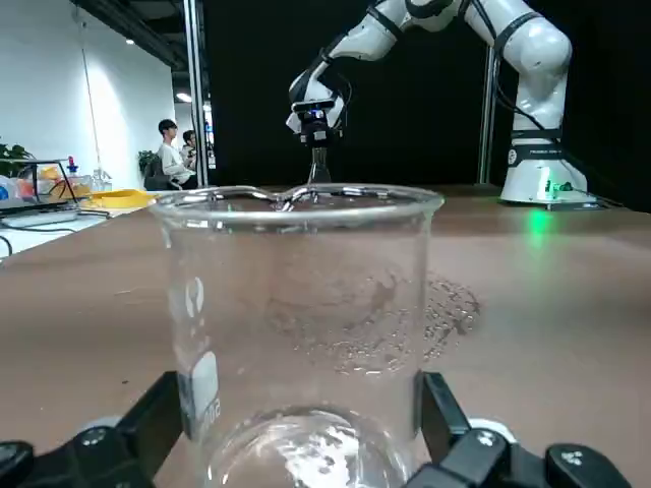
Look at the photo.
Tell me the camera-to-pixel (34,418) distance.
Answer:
20.6 centimetres
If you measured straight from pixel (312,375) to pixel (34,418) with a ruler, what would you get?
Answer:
16.9 centimetres
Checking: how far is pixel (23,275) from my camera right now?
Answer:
45.5 centimetres
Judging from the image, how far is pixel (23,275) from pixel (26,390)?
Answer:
29.2 centimetres
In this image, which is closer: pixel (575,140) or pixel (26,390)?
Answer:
pixel (26,390)
